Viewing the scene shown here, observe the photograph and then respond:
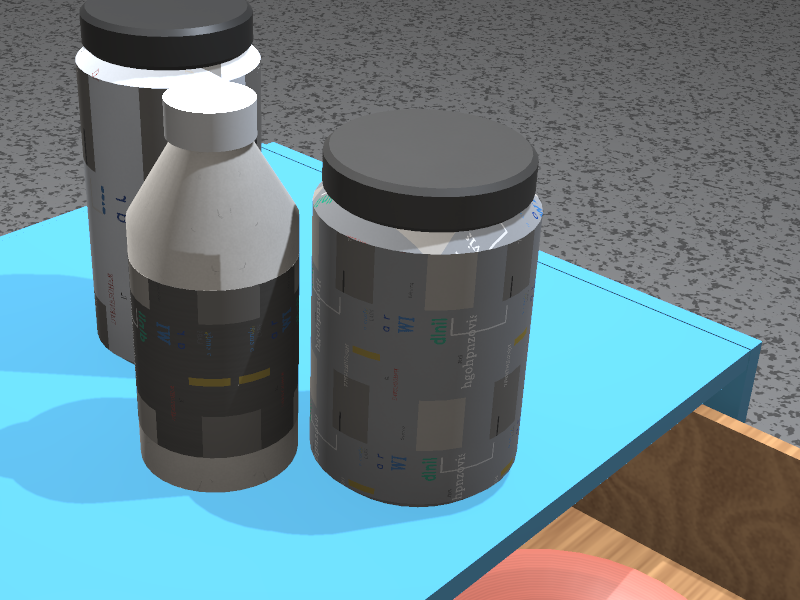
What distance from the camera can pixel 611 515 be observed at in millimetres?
626

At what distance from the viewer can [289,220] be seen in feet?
1.400

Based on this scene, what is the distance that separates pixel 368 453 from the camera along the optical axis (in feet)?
1.441

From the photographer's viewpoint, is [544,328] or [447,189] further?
[544,328]

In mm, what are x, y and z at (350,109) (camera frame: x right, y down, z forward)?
(-93, -360, 2441)

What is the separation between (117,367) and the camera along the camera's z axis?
52.3 centimetres

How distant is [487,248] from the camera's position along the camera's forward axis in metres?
0.402

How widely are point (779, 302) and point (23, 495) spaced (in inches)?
61.23

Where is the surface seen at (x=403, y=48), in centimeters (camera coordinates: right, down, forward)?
(0.7, -53.9, 277.0)

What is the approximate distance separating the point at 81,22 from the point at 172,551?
192 millimetres

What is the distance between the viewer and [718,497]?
578mm

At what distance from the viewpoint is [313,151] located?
2256 mm

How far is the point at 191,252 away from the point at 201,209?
0.014 metres

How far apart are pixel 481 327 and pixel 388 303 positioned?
3.2 cm

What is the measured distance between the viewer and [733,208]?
6.972ft

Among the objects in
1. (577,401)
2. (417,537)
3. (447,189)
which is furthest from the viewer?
(577,401)
